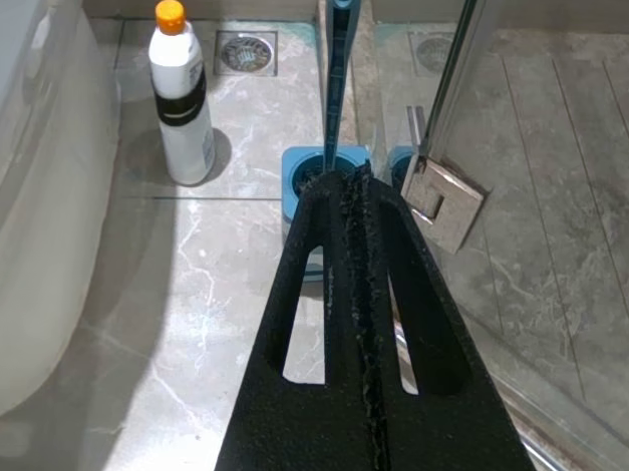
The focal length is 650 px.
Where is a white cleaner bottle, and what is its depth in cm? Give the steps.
Position in the image: (178, 75)
Endpoints: (155, 95), (204, 88)
Size in the image = sqrt((204 - 155)^2 + (95 - 88)^2) = 49 px
Physical size ≈ 5.6 cm
Distance = focal length * physical size / size in the image = 650 * 5.6 / 49 = 74.3 cm
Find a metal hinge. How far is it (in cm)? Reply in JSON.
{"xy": [445, 202], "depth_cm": 51.2}
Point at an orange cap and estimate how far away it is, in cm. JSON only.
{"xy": [174, 22], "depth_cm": 66.4}
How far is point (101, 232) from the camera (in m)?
0.800
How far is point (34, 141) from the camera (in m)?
0.487
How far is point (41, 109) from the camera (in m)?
0.491
